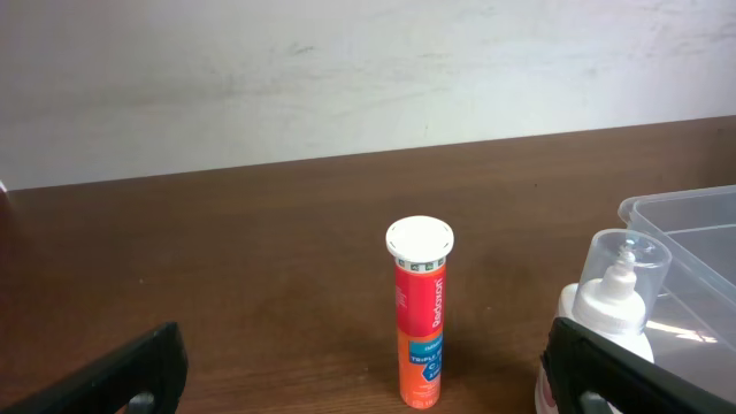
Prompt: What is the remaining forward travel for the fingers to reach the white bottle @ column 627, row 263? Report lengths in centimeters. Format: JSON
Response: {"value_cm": 8.1}

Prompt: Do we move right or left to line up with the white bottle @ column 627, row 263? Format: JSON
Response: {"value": "right"}

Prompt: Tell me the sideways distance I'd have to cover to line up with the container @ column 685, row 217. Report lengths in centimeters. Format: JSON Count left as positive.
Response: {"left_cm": -22.8}

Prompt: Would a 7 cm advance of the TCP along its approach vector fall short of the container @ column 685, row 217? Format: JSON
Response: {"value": true}

